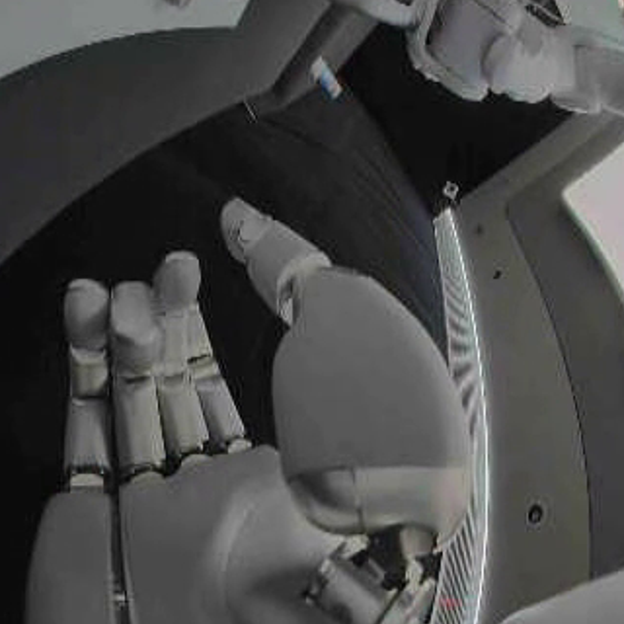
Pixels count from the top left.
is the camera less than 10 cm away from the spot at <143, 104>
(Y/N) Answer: N
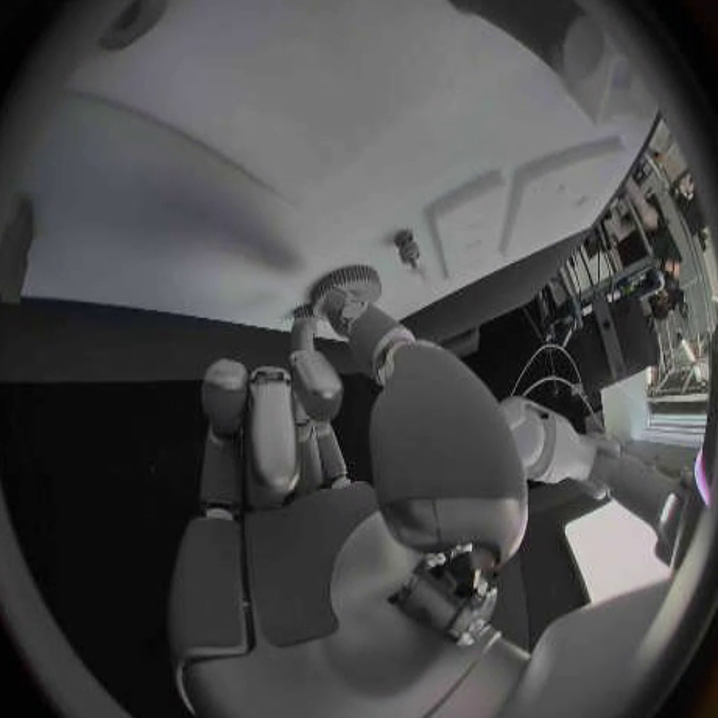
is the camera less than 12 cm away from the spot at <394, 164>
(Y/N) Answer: Y
